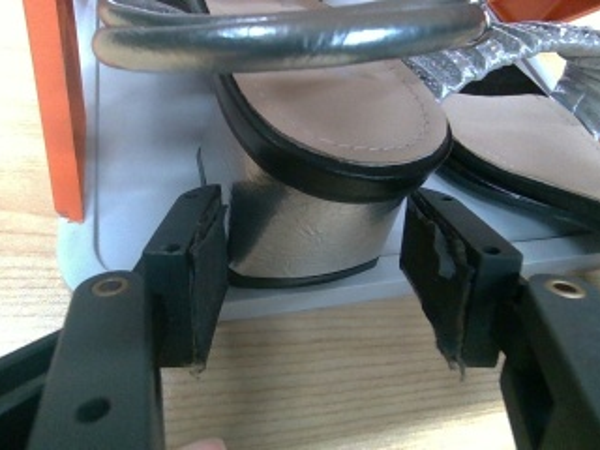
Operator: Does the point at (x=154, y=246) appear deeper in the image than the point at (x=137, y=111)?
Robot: No
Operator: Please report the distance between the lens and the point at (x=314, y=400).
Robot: 11.4 centimeters
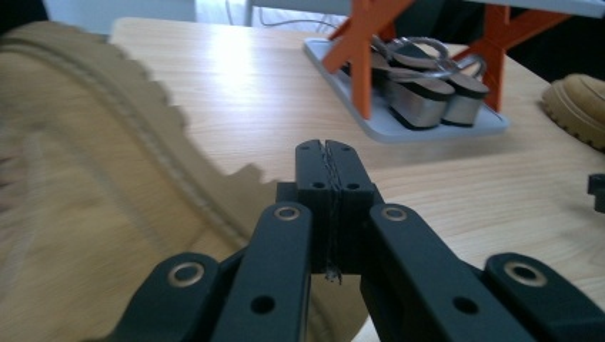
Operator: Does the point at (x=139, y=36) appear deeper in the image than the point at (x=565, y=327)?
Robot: Yes
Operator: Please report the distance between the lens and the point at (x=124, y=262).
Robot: 11.6 centimeters
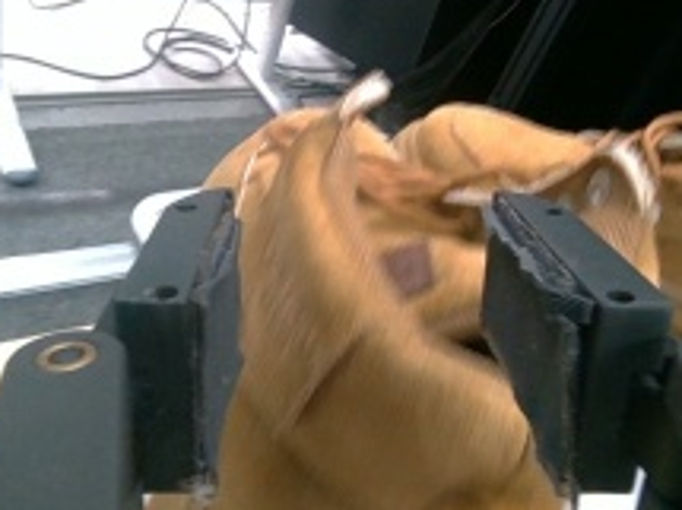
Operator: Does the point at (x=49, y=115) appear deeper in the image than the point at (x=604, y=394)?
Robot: Yes
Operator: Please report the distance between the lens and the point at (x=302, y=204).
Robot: 13.9 centimeters
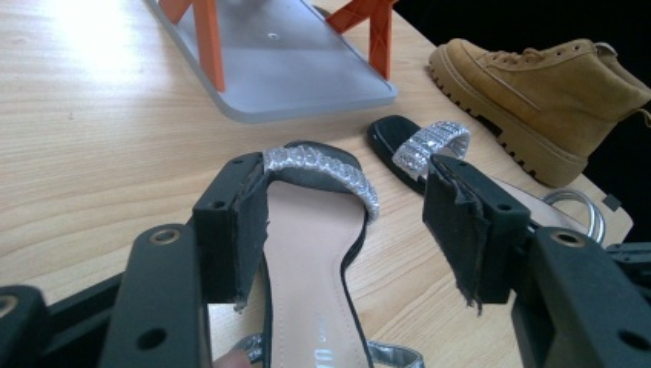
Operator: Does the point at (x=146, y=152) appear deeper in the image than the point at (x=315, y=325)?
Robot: Yes
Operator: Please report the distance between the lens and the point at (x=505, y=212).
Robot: 7.3 centimeters
